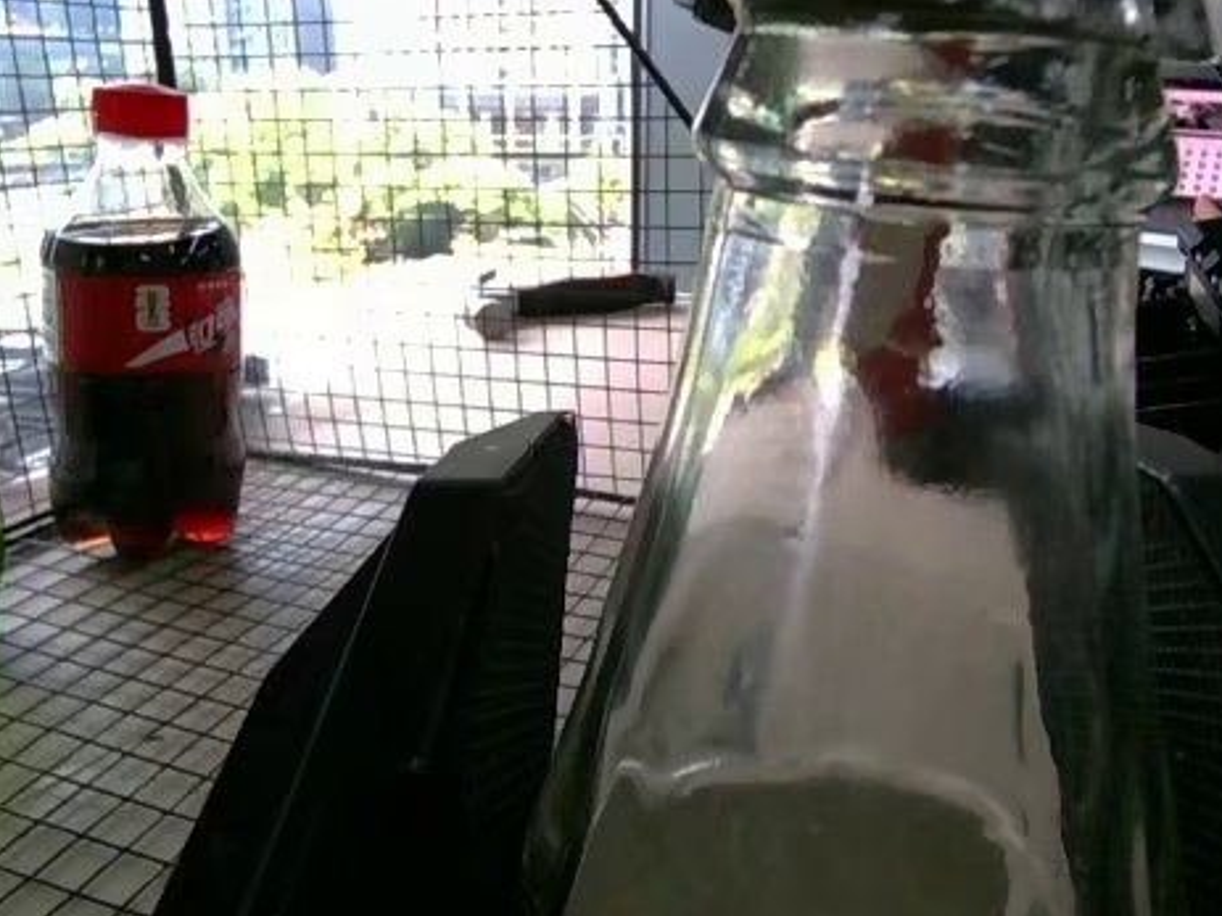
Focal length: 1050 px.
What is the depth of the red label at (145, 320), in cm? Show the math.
Real size ~ 3.1 cm
Endpoints: (145, 279), (146, 374)
Size in pixels = sqrt((146 - 145)**2 + (374 - 279)**2) = 95 px
Distance from the camera = focal length * real size / size in pixels = 1050 * 3.1 / 95 = 34.3 cm
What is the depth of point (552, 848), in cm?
6.7
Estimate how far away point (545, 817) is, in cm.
6.9
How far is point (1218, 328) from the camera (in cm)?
17.6
